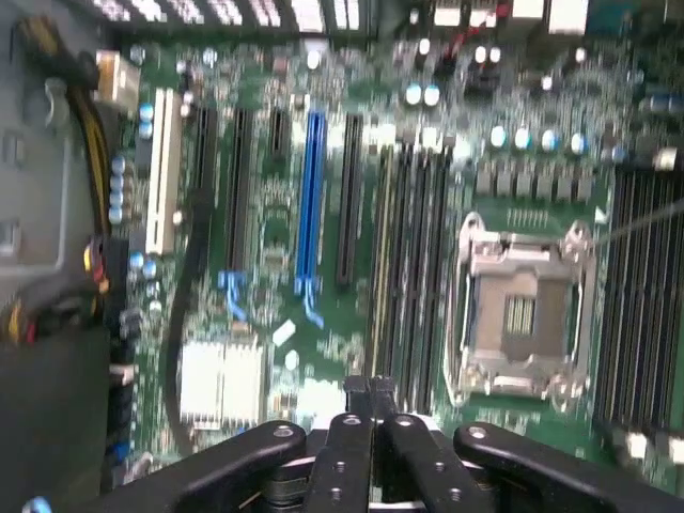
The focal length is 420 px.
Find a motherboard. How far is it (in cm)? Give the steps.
Position in the image: (398, 203)
Edge pixels: (132, 249), (611, 246)
Apparent span = √((611 - 132)² + (249 - 246)²) = 479 px
Real span ≈ 26.4 cm
Distance from the camera = focal length × real span / apparent span = 420 × 26.4 / 479 = 23.1 cm
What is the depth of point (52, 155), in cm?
20.4
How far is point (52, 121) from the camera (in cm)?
19.5
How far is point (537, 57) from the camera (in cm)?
22.2
